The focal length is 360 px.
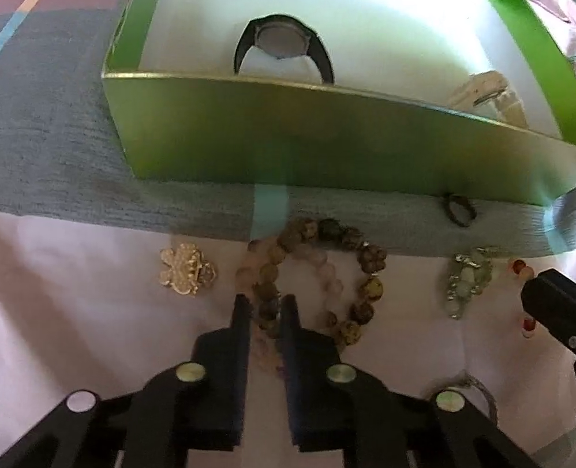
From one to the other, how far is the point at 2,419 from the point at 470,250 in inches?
9.96

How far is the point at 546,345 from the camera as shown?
17.9cm

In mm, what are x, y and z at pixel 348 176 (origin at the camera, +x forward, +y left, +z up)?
(163, -29, 26)

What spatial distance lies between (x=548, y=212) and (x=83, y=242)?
0.974 feet

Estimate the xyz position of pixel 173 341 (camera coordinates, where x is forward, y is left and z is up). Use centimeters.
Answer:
(13.6, 4.6, -4.5)

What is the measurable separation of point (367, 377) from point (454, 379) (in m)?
0.111

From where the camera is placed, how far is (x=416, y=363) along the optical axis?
157mm

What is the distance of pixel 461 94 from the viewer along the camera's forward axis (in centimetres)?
19.4

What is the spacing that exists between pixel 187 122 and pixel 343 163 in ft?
0.226

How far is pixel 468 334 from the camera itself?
16.8 centimetres

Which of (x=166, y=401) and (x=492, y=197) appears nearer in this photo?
(x=166, y=401)

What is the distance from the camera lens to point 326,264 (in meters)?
0.162

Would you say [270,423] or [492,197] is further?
[492,197]

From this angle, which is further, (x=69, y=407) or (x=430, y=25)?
(x=430, y=25)

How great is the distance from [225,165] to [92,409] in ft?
0.359

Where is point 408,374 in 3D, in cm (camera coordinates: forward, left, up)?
(15.5, -5.9, -6.7)

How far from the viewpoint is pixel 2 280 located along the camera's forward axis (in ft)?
0.400

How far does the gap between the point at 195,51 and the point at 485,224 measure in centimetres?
20.3

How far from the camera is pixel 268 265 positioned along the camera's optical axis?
0.152 m

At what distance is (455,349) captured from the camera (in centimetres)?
16.4

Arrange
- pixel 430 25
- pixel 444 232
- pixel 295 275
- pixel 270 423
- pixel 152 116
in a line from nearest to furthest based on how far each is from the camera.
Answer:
pixel 152 116
pixel 270 423
pixel 295 275
pixel 444 232
pixel 430 25

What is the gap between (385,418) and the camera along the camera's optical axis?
2.62 inches

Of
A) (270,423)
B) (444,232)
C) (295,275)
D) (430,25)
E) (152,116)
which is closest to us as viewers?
(152,116)
